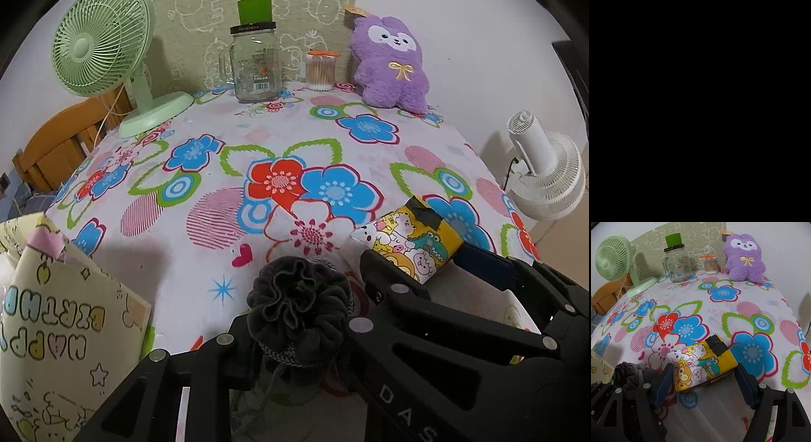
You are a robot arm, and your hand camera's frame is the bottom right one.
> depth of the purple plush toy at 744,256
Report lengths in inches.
Somewhere near 9.3 in.
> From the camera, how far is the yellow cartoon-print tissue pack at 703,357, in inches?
4.5 in from the camera.
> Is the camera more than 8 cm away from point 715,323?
yes
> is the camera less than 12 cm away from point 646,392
yes
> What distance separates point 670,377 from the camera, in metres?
Depth: 0.096 m.
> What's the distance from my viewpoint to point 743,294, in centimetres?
Point 743,294 sits about 23.2 cm away.
